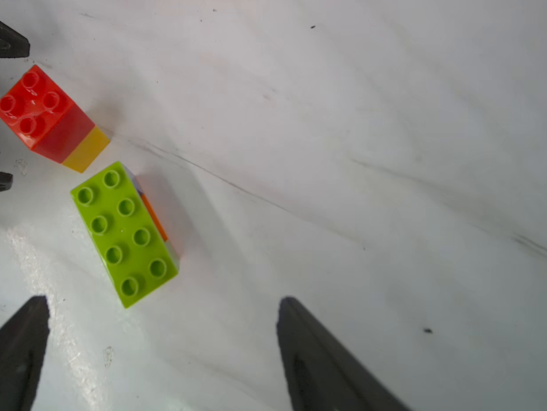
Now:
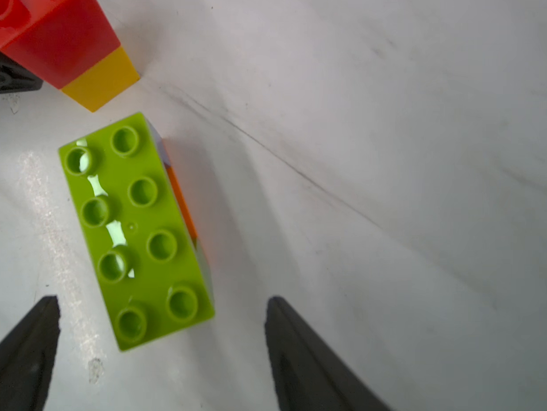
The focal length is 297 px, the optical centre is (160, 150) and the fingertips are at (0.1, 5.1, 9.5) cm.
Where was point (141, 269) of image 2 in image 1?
[131, 253]
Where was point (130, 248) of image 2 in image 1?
[122, 242]
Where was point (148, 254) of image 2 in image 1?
[134, 243]
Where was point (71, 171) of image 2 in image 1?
[81, 203]
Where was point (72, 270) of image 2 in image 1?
[82, 283]
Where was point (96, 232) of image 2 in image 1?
[101, 237]
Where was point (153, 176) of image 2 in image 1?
[132, 197]
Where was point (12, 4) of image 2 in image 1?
[35, 124]
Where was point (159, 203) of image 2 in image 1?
[137, 212]
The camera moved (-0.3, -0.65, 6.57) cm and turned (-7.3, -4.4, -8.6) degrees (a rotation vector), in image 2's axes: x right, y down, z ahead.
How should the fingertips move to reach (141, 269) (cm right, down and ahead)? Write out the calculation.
Match in image 1: (131, 253)
Lens distortion: small
With the camera's turn undone = (131, 253) rotated by (7.3, 4.4, 8.6) degrees = (143, 208)
Parallax in y = 208 - 269 = -61 px
Pixels from centre = 208 - 150 = 58 px
Depth = (focal length × move down - pixels from centre × move ahead) / parallax = (297 × (-0.65) - 58 × 6.57) / (-61) = (-193.05 - 381.06) / (-61) = -574.11 / (-61) = 9.4 cm
Right of the camera ≈ -0.6 cm
Down from the camera ≈ 3.5 cm
From the fingertips = (right, down, depth) - fingertips = (-0.6, 3.5, 9.4) - (0.1, 5.1, 9.5) = (-0.7, -1.6, -0.1) cm
Between the fingers? maybe
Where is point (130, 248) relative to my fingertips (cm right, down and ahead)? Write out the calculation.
Match in image 1: (122, 242)
Lens distortion: small
With the camera's turn undone = (122, 242) rotated by (7.3, 4.4, 8.6) degrees = (136, 197)
Parallax in y = 197 - 248 = -51 px
Pixels from centre = 197 - 150 = 47 px
Depth = (focal length × move down - pixels from centre × move ahead) / parallax = (297 × (-0.65) - 47 × 6.57) / (-51) = (-193.05 - 308.79) / (-51) = -501.84 / (-51) = 9.8 cm
Right of the camera ≈ -1.0 cm
Down from the camera ≈ 3.0 cm
From the fingertips = (right, down, depth) - fingertips = (-1.0, 3.0, 9.8) - (0.1, 5.1, 9.5) = (-1.1, -2.1, 0.3) cm
Between the fingers? maybe
